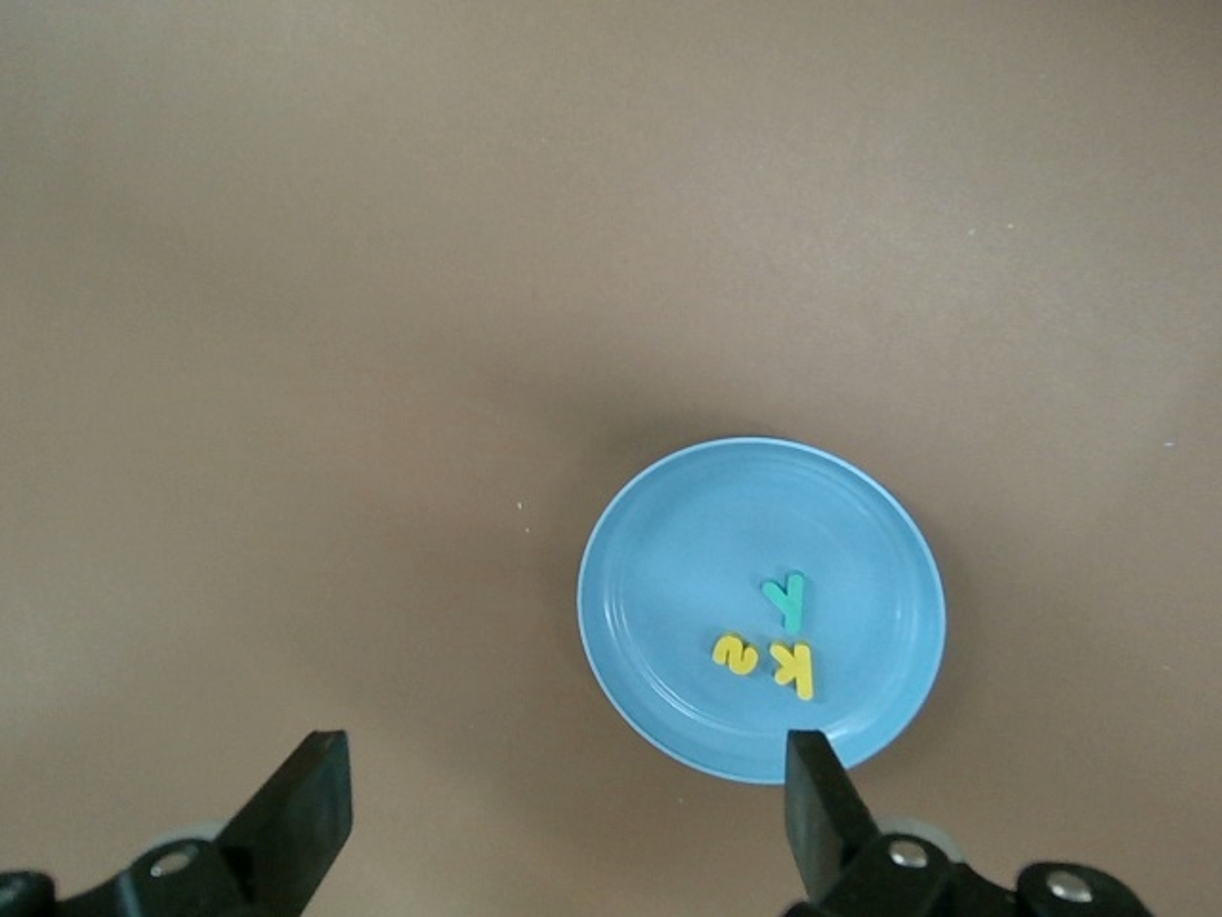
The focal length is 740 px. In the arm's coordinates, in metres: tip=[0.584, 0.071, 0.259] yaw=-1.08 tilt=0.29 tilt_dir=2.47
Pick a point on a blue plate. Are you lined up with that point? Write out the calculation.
Blue plate: pixel (732, 516)
Spot straight below the gripper: (721, 487)
Error right in the image ~ 0.006 m
Error up in the image ~ -0.017 m
Image right, in the arm's axes = (cos(yaw), sin(yaw)) = (cos(-1.08), sin(-1.08)) = (0.471, -0.882)
Image up, in the arm's axes = (-sin(yaw), cos(yaw)) = (0.882, 0.471)
Move = error right * image right + error up * image up = 0.006 * (0.471, -0.882) + (-0.017) * (0.882, 0.471) = (-0.012, -0.013) m
New position = tip + move = (0.584, 0.071) + (-0.012, -0.013) = (0.572, 0.058) m
Distance to move = sqrt((-0.012)**2 + (-0.013)**2) = 0.018 m
Lined up (within 0.02 m)? 0.018 < 0.02, so yes
